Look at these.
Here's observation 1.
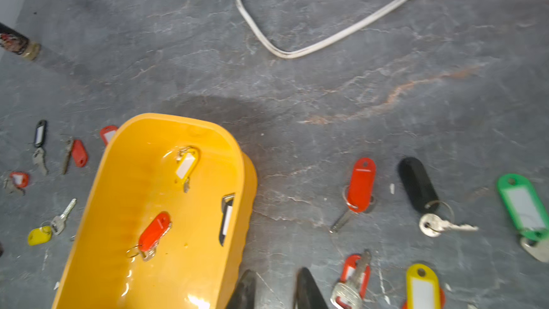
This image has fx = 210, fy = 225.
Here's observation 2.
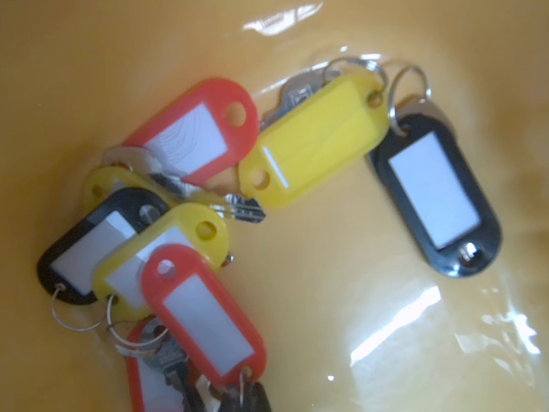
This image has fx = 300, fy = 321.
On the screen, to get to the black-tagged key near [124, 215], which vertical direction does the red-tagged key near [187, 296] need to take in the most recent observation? up
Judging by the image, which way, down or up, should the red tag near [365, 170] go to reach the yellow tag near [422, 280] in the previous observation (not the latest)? down
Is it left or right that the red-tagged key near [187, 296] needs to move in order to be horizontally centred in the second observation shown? right
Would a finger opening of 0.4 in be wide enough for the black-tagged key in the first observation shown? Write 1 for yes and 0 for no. 0
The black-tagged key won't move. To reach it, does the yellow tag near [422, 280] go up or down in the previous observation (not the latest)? up
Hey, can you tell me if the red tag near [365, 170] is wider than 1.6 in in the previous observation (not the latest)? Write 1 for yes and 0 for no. 0
